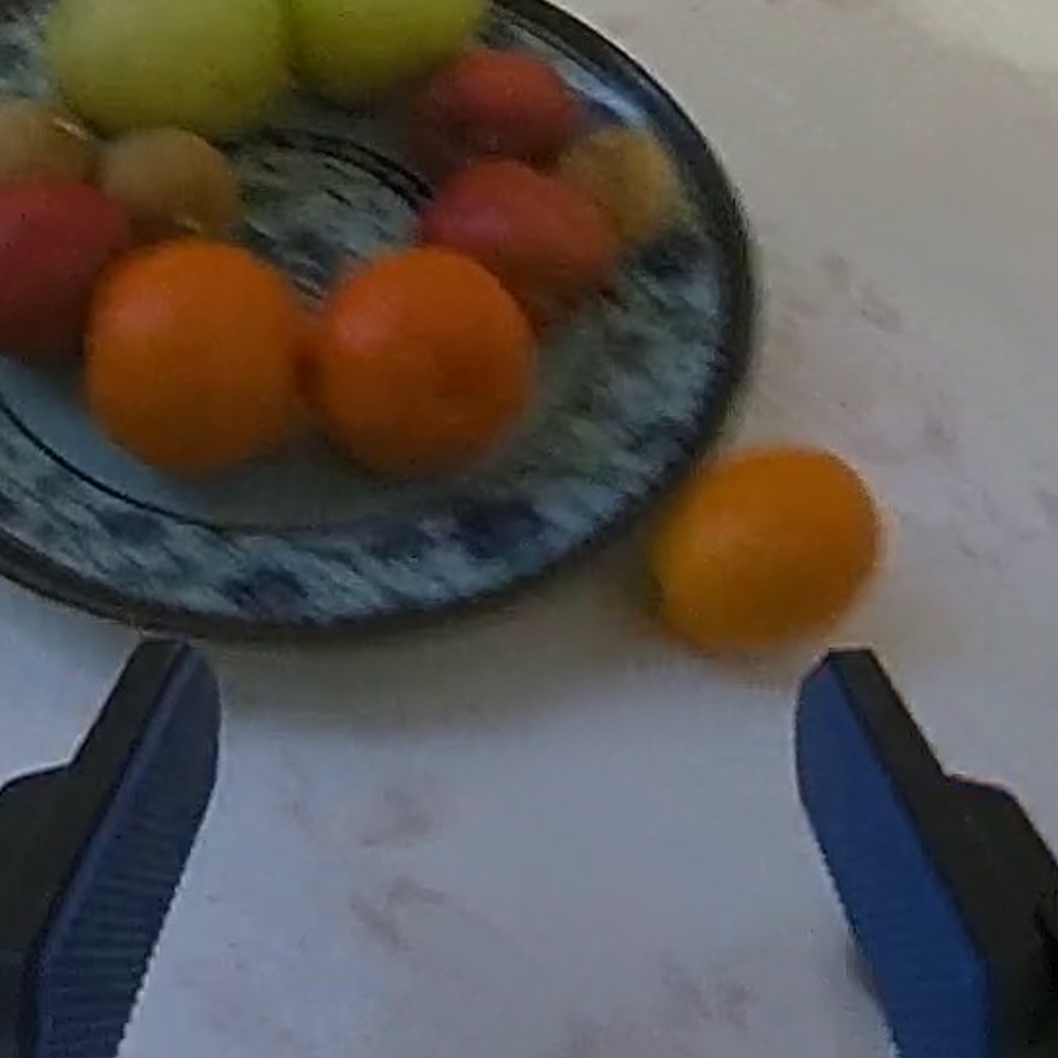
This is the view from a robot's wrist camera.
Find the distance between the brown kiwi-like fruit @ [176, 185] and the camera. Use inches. 7.7 inches
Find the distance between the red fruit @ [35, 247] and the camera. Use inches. 6.8 inches
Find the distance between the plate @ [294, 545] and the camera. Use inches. 7.1 inches
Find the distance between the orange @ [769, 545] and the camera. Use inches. 6.9 inches
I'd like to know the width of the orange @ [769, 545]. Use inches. 1.5 inches
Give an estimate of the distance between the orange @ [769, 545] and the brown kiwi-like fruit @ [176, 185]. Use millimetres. 114 millimetres
